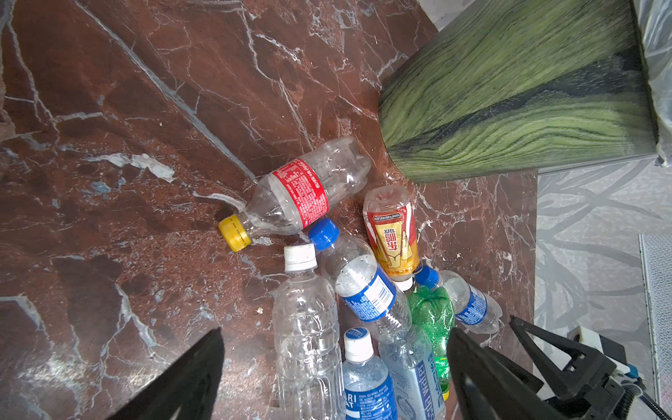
Suppose a bug flipped the camera feed horizontally. Would the green bottle @ <432, 314> then show up to the left or right of the white-capped bottle @ <309, 371>? left
Which has fewer pixel columns between it and the image's right edge: the green bottle @ <432, 314> or the white-capped bottle @ <309, 371>? the green bottle
